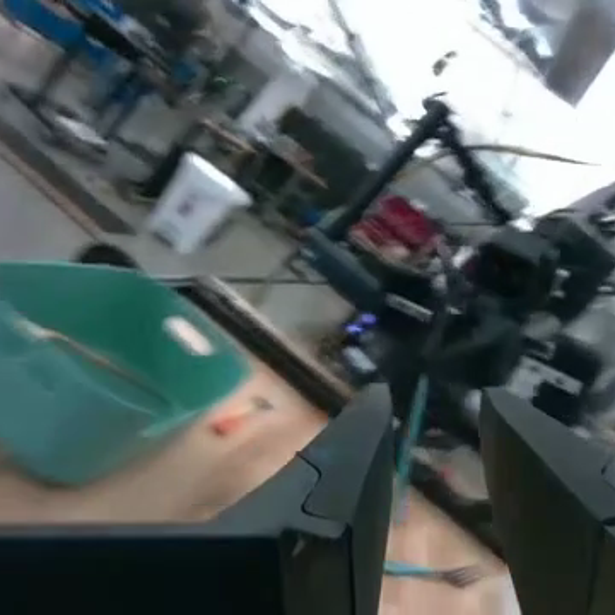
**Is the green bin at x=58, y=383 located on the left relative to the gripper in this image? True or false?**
True.

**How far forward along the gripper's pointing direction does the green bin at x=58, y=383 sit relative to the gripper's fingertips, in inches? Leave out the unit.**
7.0

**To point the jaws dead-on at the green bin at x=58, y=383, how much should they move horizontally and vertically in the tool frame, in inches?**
7.6 to the left, 3.4 down

